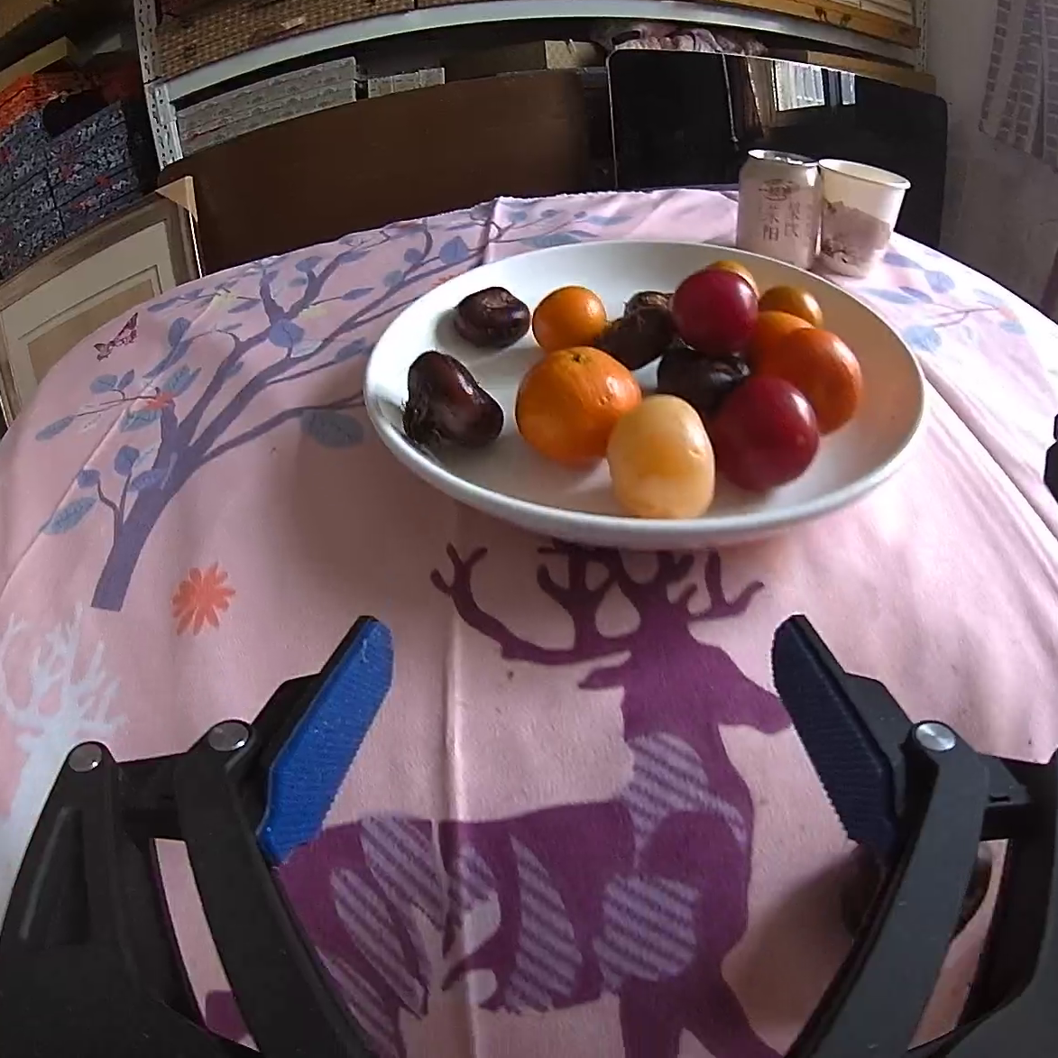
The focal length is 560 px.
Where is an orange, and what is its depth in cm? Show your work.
Pixel: (575, 391)
Endpoints: (540, 453), (605, 354)
Span in the image = sqrt((605 - 540)**2 + (453 - 354)**2) = 118 px
Actual span ~ 4.4 cm
Depth = focal length * actual span / span in the image = 560 * 4.4 / 118 = 20.9 cm
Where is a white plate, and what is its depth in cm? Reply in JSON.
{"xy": [550, 490], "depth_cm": 20.7}
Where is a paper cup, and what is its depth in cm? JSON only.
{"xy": [860, 197], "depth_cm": 33.1}
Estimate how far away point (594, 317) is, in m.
0.259
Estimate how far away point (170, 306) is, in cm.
40.5
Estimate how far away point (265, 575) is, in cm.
18.6
